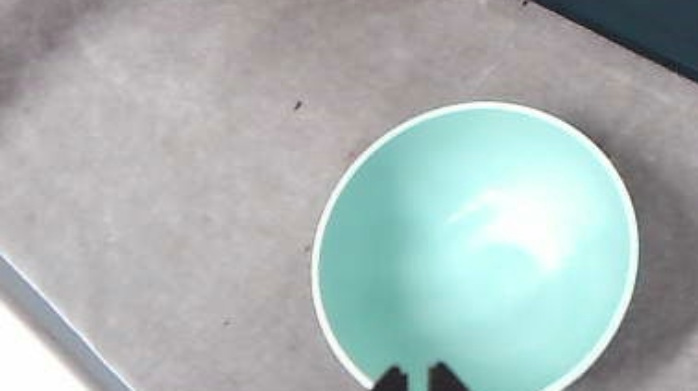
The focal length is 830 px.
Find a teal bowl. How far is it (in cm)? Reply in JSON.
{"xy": [475, 249], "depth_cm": 35.3}
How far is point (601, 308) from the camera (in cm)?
30.6
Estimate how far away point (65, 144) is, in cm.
45.0
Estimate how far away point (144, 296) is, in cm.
39.8
